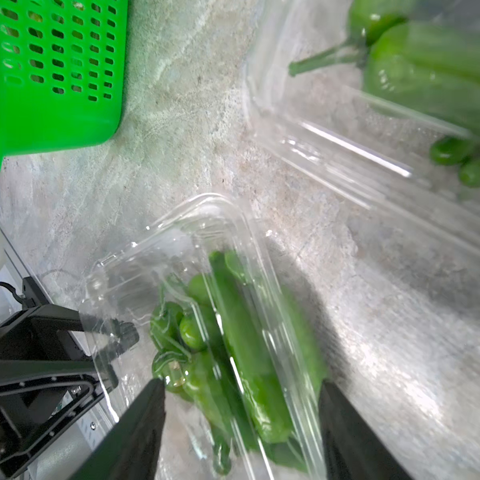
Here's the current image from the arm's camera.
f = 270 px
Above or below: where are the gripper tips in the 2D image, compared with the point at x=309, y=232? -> below
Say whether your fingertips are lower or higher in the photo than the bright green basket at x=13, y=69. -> lower
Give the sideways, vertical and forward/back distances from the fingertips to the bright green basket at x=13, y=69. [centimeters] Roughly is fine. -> 13 to the left, 10 up and 11 forward
